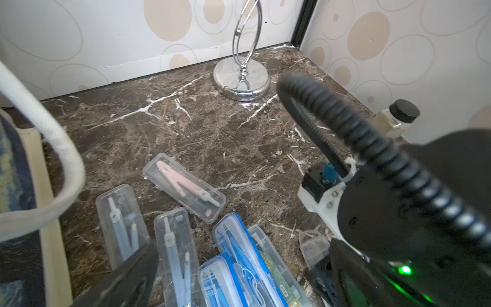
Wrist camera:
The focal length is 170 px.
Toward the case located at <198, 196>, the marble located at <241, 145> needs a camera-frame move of 6.6 cm left, 7.8 cm down and 7.2 cm back.
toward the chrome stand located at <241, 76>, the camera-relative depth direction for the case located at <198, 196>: farther
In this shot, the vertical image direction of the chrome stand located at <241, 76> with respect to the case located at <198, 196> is up.
